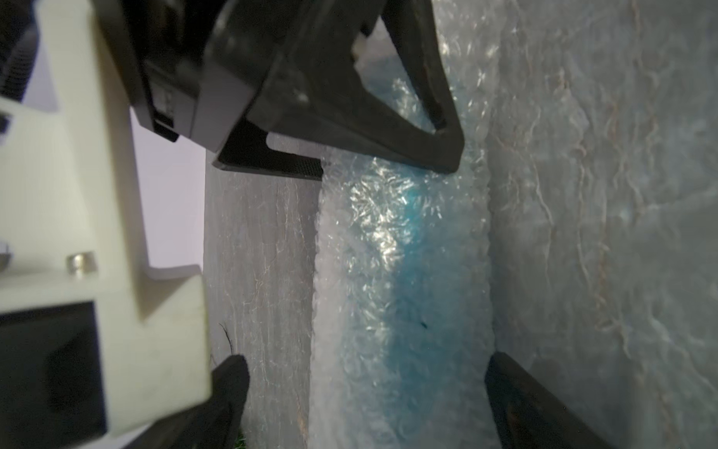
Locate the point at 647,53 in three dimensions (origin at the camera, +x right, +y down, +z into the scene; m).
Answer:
(0.098, -0.055, 0.087)

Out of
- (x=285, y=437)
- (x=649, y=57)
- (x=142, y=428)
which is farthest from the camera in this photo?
(x=285, y=437)

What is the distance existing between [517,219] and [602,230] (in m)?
0.028

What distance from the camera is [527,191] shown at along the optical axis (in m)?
0.112

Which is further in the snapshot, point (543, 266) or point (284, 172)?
point (284, 172)

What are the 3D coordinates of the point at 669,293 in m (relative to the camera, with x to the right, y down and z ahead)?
(0.100, 0.021, 0.084)

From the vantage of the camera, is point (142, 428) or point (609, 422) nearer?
point (142, 428)

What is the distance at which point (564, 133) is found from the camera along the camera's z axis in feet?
0.339

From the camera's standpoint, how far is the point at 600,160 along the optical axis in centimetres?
9.6

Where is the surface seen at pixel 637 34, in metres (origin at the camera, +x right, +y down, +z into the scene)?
(0.097, -0.062, 0.089)

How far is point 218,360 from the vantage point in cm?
42.8

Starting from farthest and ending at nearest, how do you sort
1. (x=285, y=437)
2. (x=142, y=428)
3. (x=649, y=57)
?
(x=285, y=437) > (x=649, y=57) > (x=142, y=428)

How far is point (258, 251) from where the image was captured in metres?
0.316

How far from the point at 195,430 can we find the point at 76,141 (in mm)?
73

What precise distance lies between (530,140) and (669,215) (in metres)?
0.050

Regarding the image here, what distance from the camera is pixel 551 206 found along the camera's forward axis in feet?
0.349

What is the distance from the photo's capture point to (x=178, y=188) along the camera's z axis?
0.514 meters

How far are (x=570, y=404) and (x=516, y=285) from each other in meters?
0.045

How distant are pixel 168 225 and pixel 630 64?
621 millimetres

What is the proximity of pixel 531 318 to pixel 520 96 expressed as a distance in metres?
0.091

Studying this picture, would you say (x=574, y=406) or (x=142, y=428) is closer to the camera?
(x=142, y=428)

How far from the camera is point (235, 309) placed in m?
0.373

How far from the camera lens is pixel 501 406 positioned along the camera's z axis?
93 mm
